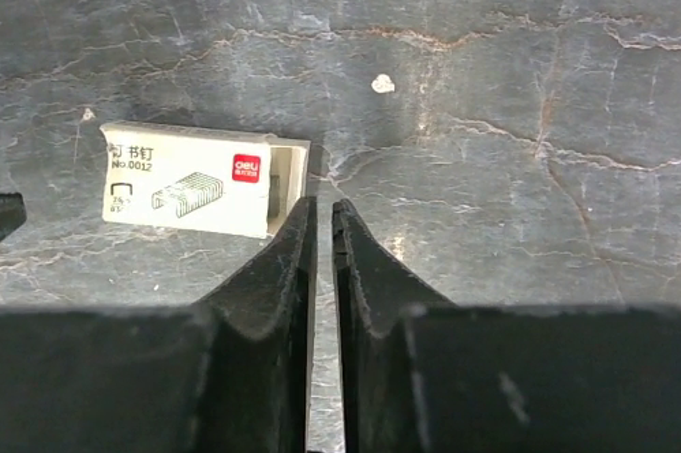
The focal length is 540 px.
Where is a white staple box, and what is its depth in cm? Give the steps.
Pixel: (183, 178)
Opposite edges: (108, 170), (303, 190)
Size in the image = √((303 - 108)² + (190 - 170)²) = 196 px
Actual size ≈ 6.1 cm
Depth = focal length × actual size / size in the image = 540 × 6.1 / 196 = 16.8 cm
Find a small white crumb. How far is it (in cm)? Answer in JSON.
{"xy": [382, 85], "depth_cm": 17.2}
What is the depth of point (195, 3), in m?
0.167
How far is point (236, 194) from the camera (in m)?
0.166
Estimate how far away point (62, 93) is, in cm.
17.6
